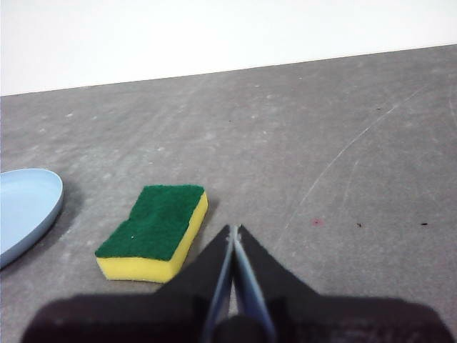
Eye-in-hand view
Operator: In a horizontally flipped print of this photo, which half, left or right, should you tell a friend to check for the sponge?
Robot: Right.
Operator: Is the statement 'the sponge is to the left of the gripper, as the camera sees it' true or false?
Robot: True.
